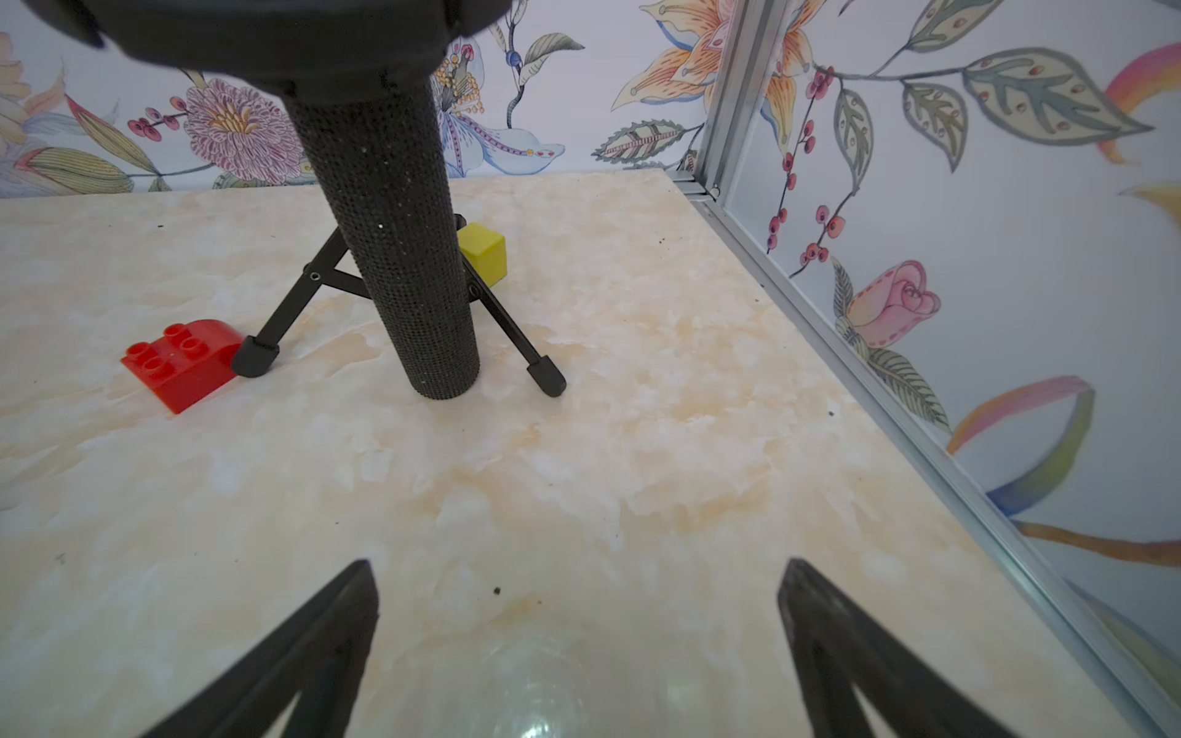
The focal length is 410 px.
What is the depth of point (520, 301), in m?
0.282
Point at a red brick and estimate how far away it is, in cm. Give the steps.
Location: (178, 360)
Opposite edges: (168, 328), (210, 393)
Size in pixels = sqrt((210 - 168)^2 + (393 - 328)^2) = 77 px
True size: about 3.8 cm
Distance from the camera = focal length * true size / size in pixels = 410 * 3.8 / 77 = 20.2 cm
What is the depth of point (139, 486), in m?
0.181
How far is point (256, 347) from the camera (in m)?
0.215
